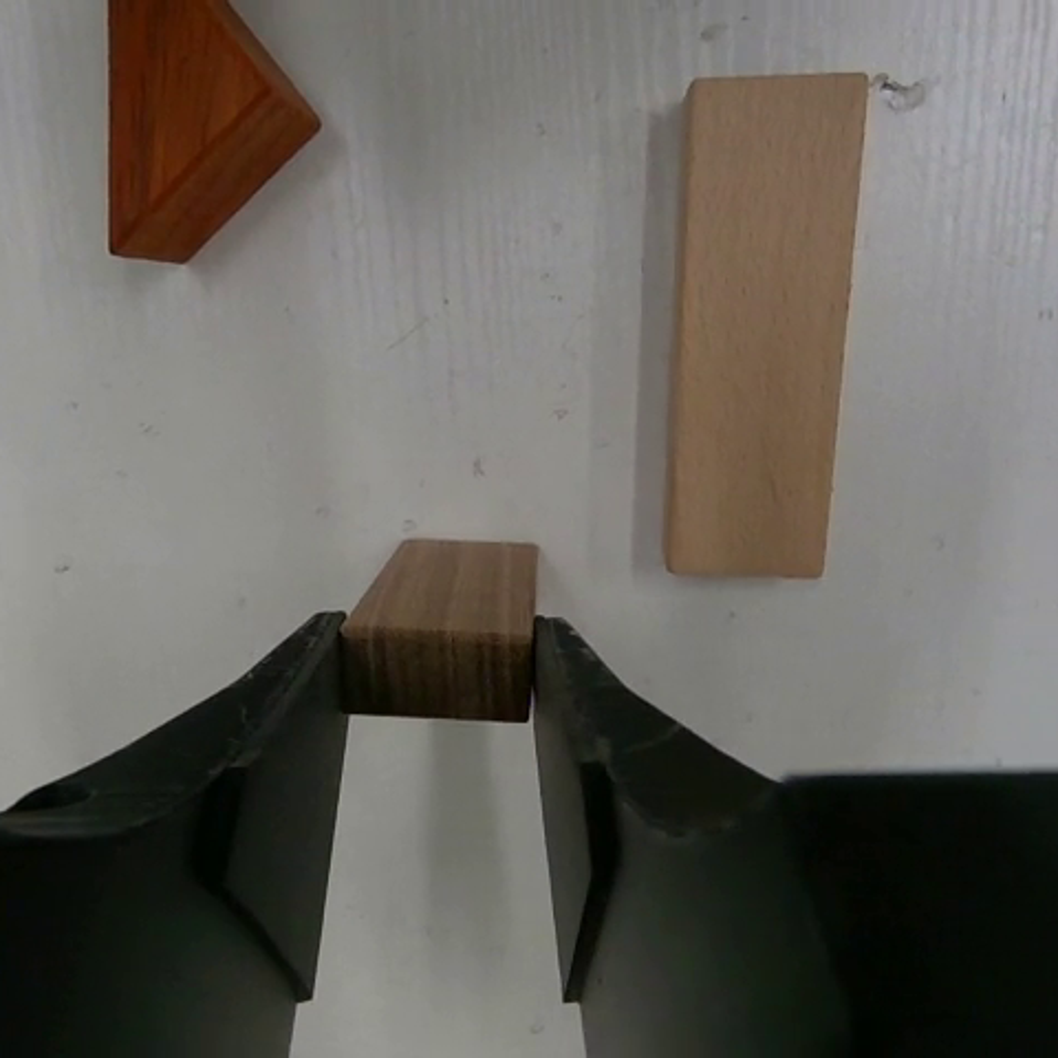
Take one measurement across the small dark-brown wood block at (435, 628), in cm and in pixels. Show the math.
Physical size ≈ 3.0 cm
Endpoints: (345, 624), (532, 633)
Size in pixels = √((532 - 345)² + (633 - 624)²) = 187 px
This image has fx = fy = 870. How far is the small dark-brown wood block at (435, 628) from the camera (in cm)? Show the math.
Depth = focal length · physical size / size in pixels = 870 · 3.0 / 187 = 14.0 cm
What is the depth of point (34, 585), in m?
0.206
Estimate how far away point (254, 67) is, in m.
0.143
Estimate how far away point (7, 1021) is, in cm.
4.7
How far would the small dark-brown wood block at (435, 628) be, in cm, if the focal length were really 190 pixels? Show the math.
Depth = focal length · physical size / size in pixels = 190 · 3.0 / 187 = 3.0 cm
